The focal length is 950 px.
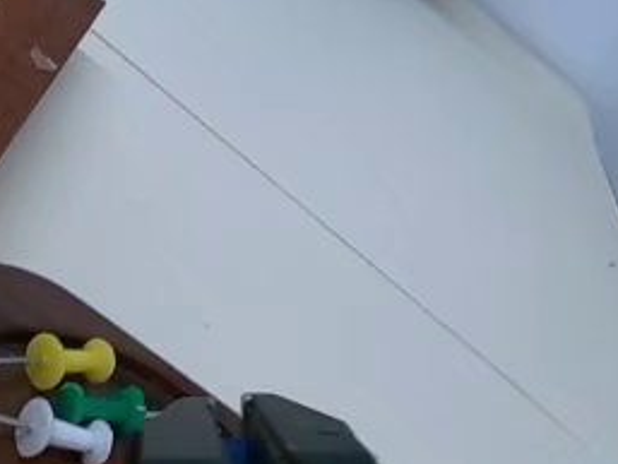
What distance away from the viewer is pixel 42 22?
193mm

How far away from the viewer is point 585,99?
674 millimetres

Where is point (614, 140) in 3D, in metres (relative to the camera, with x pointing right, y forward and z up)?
(0.200, 0.687, 0.058)

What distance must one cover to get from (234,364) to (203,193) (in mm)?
50

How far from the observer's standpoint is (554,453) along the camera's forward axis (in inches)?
11.05

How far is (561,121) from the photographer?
1.914 feet

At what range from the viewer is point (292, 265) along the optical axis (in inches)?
9.30

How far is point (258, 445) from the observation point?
8.3 cm

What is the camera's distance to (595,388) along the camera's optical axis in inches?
13.44

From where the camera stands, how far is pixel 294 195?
0.857ft

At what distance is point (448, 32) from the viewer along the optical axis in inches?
19.95

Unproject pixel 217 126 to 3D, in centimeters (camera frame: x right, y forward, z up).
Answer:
(-2.4, 25.3, 2.8)

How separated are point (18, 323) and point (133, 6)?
5.63 inches

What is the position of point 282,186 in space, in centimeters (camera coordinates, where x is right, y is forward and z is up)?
(-0.8, 26.0, 1.2)
